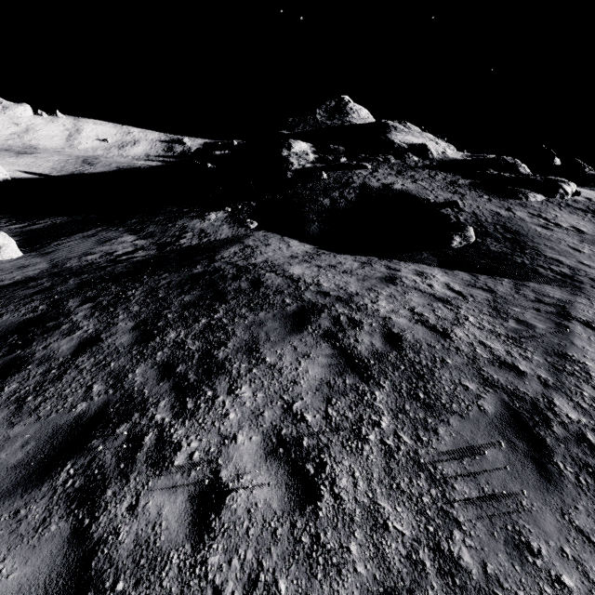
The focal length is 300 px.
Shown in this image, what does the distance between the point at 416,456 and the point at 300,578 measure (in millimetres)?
1893

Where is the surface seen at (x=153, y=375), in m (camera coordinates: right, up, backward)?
(-2.30, -1.24, -4.77)

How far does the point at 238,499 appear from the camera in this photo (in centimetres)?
317

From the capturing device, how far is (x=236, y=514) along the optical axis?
3049mm

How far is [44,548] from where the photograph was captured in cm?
271

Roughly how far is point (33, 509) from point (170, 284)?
6.00m

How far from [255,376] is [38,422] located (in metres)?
2.90

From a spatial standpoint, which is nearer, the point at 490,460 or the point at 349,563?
the point at 349,563

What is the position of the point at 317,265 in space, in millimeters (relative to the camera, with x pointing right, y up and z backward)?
(719, 1153, -10695)

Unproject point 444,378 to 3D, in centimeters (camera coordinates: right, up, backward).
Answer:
(244, -135, -492)

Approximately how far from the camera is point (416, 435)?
13.1ft

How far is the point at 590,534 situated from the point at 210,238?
15.4 meters

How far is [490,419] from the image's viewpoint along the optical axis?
423cm

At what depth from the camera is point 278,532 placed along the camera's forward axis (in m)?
2.94

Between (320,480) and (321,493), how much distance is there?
0.14 metres

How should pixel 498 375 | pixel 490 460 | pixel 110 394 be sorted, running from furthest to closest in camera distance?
pixel 498 375
pixel 110 394
pixel 490 460

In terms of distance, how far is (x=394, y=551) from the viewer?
9.41 ft

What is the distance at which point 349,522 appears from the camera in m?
3.05

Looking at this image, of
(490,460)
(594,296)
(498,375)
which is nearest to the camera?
(490,460)

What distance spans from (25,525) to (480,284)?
434 inches

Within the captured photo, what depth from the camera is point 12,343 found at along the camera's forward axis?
570 centimetres

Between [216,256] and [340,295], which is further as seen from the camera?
[216,256]

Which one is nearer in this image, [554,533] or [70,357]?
[554,533]
